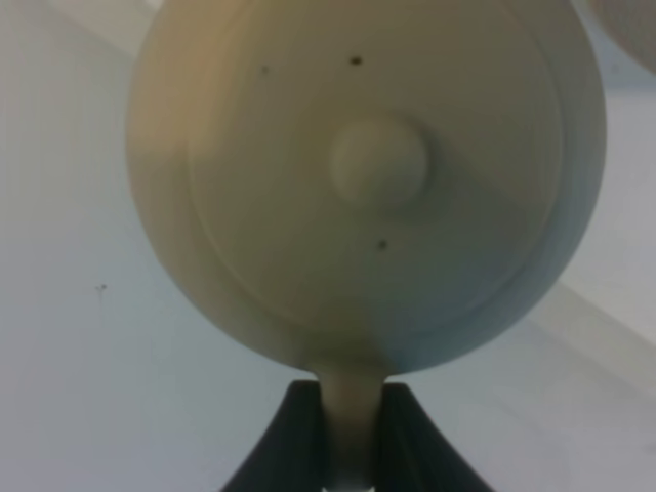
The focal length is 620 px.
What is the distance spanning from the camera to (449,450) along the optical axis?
96mm

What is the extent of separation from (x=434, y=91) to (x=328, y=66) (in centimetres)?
1.9

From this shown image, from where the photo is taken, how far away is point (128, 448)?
34.0cm

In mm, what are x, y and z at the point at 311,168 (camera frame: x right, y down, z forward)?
(-4, -15, 112)

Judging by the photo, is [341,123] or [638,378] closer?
[341,123]

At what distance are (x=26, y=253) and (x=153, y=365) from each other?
0.267 feet

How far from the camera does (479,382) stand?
364 millimetres

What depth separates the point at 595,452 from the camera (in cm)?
38.0

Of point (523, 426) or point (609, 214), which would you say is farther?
point (523, 426)

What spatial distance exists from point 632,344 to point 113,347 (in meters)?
0.278

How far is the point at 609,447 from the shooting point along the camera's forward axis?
0.380 m

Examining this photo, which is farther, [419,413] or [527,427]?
[527,427]

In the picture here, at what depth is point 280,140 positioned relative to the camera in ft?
0.363

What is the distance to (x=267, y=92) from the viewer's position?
10.9 centimetres

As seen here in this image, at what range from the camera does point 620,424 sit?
0.381 metres

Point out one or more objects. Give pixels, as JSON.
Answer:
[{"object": "teapot", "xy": [369, 174]}]

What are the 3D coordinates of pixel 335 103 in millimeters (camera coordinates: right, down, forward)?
(0, -26, 109)

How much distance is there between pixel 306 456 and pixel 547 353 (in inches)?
11.86
